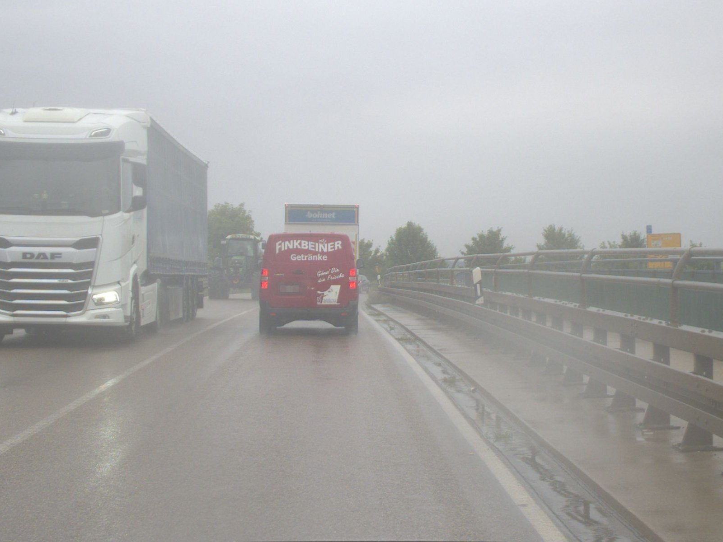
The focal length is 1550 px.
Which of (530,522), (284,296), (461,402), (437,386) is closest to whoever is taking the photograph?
(530,522)

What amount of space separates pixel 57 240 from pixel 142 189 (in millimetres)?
1574

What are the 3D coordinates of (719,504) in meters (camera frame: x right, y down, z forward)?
(1.96, 1.27, 8.49)

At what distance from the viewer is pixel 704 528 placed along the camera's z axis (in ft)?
25.9

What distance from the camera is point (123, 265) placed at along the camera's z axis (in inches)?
969

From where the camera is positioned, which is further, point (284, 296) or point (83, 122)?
point (284, 296)

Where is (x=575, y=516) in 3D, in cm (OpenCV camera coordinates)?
(118, 134, 853)

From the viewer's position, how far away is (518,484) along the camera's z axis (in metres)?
9.74

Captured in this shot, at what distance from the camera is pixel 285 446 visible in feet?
37.9

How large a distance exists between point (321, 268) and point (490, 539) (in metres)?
20.0

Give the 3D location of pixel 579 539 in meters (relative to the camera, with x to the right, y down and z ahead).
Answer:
(1.14, 1.40, 8.11)

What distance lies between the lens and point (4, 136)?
81.8ft

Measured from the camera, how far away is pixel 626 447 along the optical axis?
10972mm

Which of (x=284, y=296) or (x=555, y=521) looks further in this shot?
(x=284, y=296)

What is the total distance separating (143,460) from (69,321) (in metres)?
14.1

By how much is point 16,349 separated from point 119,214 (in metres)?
3.21

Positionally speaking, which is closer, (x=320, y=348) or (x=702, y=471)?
(x=702, y=471)

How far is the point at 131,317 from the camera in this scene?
24.7 meters

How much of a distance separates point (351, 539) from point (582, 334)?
8229 millimetres

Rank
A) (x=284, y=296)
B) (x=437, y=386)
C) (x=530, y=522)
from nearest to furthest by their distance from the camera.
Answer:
(x=530, y=522), (x=437, y=386), (x=284, y=296)

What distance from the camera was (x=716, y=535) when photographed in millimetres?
7598

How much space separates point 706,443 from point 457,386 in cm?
636

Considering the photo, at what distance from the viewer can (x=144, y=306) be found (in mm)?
25298
